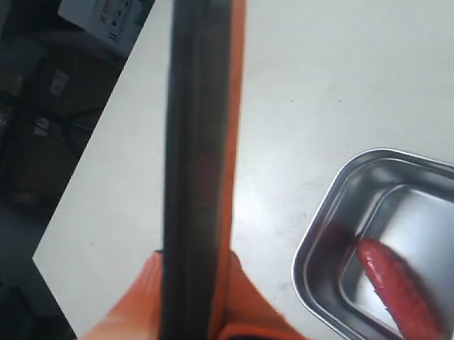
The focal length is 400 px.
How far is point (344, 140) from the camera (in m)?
0.436
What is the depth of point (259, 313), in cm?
8.1
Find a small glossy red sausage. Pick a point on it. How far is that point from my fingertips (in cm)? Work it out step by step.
Where the fingertips would meet: pixel (191, 276), depth ≈ 12.0 cm
Small glossy red sausage: pixel (397, 290), depth ≈ 32.2 cm
Forward = object depth − fingertip depth = 32.2 − 12.0 = 20.2 cm
Right of the fingertips ≈ 16.4 cm
Down from the fingertips ≈ 6.4 cm
Distance = √(forward² + right² + down²) = √(20.2² + 16.4² + 6.4²) = 26.8 cm
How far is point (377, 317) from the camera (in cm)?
34.6
